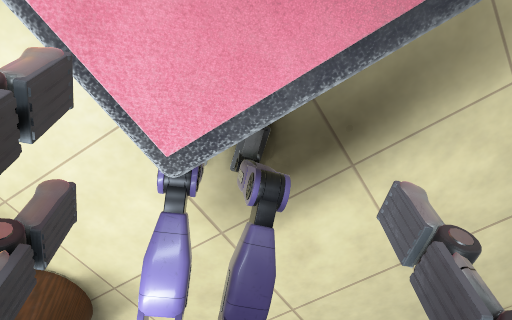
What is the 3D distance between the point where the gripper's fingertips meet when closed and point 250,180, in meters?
0.743

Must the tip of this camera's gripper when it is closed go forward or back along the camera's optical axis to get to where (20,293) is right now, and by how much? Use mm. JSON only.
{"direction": "back", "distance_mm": 34}

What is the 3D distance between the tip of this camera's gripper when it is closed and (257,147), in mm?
1156

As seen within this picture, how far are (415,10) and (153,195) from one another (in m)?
1.242

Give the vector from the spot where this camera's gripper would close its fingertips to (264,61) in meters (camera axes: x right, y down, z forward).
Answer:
(0.016, -0.111, 0.248)

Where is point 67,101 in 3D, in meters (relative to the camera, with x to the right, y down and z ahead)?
(-0.065, -0.020, 0.129)

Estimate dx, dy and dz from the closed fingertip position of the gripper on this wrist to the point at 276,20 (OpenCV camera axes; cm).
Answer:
(2.8, -14.7, 22.7)

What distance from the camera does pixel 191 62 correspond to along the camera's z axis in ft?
1.313

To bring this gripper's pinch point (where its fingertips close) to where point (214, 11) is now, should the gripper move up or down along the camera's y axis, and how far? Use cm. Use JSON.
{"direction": "up", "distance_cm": 15.4}

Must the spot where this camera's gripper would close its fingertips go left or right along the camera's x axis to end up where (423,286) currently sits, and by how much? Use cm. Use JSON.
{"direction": "right", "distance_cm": 6.4}

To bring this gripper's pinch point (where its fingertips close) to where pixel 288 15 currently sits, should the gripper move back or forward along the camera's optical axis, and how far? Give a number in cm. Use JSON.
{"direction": "forward", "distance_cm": 22.4}

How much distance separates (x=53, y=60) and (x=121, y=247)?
5.275 feet

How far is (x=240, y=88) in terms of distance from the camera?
0.417 m

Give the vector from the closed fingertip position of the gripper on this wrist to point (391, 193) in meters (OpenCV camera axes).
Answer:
(0.064, 0.009, 0.003)

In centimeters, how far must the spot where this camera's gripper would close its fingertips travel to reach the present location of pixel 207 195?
132.7

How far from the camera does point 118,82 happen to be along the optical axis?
0.409 meters

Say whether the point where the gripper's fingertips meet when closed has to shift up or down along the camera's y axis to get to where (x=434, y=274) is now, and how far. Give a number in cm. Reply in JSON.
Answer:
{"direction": "down", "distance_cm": 3.2}

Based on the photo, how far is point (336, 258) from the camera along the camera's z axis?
5.451ft

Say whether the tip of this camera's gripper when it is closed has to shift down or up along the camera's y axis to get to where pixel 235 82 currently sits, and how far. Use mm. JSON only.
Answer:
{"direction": "up", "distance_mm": 91}

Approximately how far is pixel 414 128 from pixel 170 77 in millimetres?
1139
